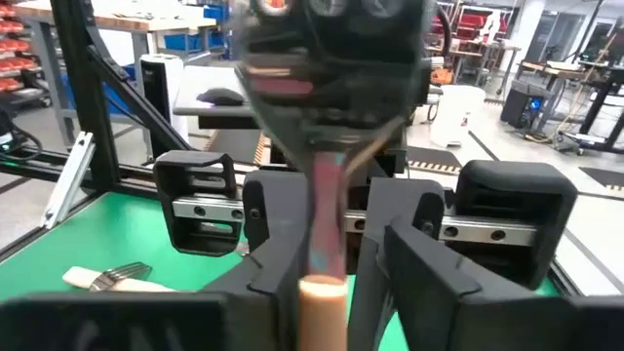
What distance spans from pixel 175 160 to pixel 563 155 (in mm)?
4410

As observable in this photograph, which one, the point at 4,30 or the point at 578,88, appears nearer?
the point at 4,30

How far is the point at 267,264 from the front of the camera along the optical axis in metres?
0.07

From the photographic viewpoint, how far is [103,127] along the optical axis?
0.48 metres

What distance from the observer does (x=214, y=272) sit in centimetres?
40.7

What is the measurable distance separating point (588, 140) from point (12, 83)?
5781 millimetres

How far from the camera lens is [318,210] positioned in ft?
0.29

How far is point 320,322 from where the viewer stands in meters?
0.08

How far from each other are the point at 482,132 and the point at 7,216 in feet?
14.25

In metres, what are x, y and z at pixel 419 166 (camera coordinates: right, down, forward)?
(0.948, -0.106, 2.905)

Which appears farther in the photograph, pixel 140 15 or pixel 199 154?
pixel 140 15

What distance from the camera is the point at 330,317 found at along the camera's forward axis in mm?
77

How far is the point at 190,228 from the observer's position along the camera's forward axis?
0.17 metres

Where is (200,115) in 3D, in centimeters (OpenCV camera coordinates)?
(-29.0, -15.6, 78.9)

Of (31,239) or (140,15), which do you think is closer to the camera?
(31,239)

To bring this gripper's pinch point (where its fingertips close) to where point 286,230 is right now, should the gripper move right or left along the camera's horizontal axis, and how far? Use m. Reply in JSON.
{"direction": "left", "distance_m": 0.019}

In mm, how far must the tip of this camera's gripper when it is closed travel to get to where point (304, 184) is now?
31

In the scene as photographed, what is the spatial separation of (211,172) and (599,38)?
5.12 m

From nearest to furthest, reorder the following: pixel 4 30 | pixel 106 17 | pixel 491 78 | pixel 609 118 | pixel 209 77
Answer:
1. pixel 209 77
2. pixel 106 17
3. pixel 4 30
4. pixel 609 118
5. pixel 491 78

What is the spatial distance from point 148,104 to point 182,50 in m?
4.15

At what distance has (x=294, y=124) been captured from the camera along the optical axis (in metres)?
0.09

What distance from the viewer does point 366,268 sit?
106mm

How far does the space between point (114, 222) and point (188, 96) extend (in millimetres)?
490

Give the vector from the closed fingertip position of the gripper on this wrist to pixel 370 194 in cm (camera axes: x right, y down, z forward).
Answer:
(1.1, -1.2, 1.7)

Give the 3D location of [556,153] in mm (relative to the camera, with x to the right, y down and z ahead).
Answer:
(2693, -272, 3522)

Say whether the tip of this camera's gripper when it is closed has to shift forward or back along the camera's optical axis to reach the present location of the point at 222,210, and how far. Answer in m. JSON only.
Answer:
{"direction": "forward", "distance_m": 0.051}

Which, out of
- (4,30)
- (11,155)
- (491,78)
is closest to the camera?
(11,155)
